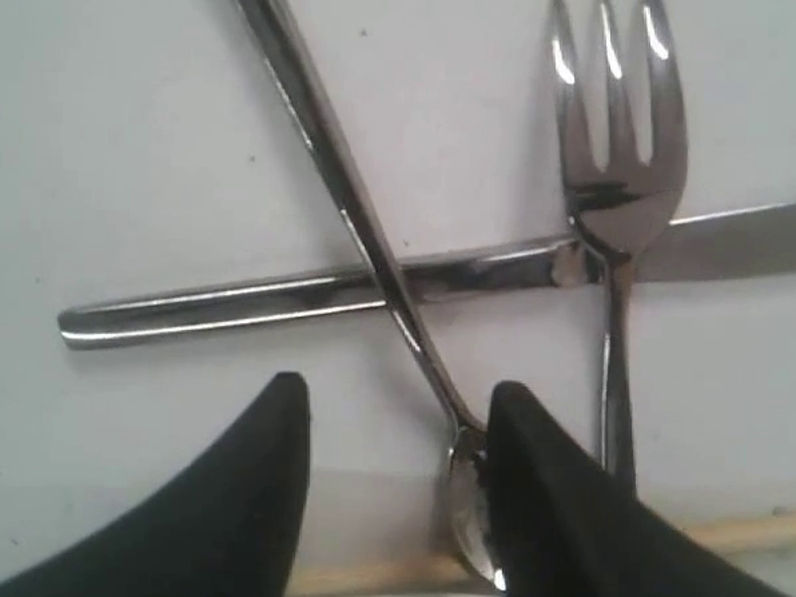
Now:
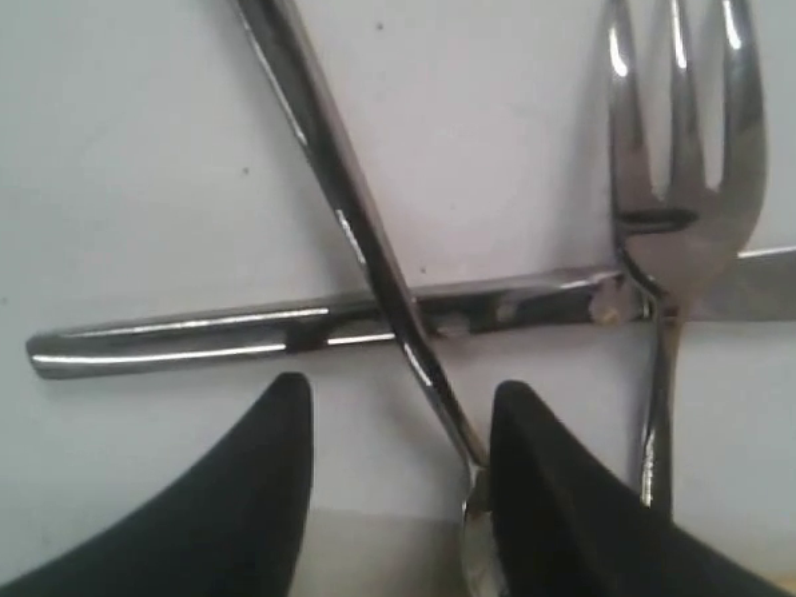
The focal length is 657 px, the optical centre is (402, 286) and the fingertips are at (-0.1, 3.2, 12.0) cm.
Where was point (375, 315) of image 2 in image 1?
[368, 284]
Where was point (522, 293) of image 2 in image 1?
[493, 261]
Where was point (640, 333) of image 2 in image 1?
[595, 294]
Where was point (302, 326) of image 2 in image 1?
[305, 295]
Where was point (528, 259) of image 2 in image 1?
[496, 229]
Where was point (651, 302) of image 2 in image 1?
[603, 266]
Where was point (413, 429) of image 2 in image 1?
[404, 389]
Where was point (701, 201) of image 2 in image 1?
[637, 174]
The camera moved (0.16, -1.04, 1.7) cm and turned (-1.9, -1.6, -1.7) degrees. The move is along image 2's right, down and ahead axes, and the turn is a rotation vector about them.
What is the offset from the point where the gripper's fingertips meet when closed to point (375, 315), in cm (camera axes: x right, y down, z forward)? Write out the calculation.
Match in image 1: (368, 284)
Lens distortion: small
With the camera's turn undone = (368, 284) rotated by (1.9, 1.6, 1.7) degrees = (387, 261)
Parallax in y = 261 - 315 = -54 px
Pixels from centre = 261 - 286 = -25 px
Depth = (focal length * move down - pixels from centre * move ahead) / parallax = (657 * (-1.04) - (-25) * 1.7) / (-54) = (-683.28 - (-42.5)) / (-54) = -640.78 / (-54) = 11.9 cm
Right of the camera = (x - centre x) * depth / focal length = (375 - 402) * 11.9 / 657 = -0.5 cm
Down from the camera = (y - centre y) * depth / focal length = (315 - 286) * 11.9 / 657 = 0.5 cm
Offset = (right, down, depth) - fingertips = (-0.5, 0.5, 11.9) - (-0.1, 3.2, 12.0) = (-0.4, -2.7, -0.1) cm
Is that point where the fingertips would close? no
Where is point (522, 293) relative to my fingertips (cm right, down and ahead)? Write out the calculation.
Match in image 1: (493, 261)
Lens distortion: small
With the camera's turn undone = (493, 261) rotated by (1.9, 1.6, 1.7) degrees = (513, 242)
Parallax in y = 242 - 293 = -51 px
Pixels from centre = 242 - 286 = -44 px
Depth = (focal length * move down - pixels from centre * move ahead) / parallax = (657 * (-1.04) - (-44) * 1.7) / (-51) = (-683.28 - (-74.8)) / (-51) = -608.48 / (-51) = 11.9 cm
Right of the camera = (x - centre x) * depth / focal length = (522 - 402) * 11.9 / 657 = 2.2 cm
Down from the camera = (y - centre y) * depth / focal length = (293 - 286) * 11.9 / 657 = 0.1 cm
Offset = (right, down, depth) - fingertips = (2.2, 0.1, 11.9) - (-0.1, 3.2, 12.0) = (2.3, -3.1, -0.1) cm
Is that point where the fingertips would close? no
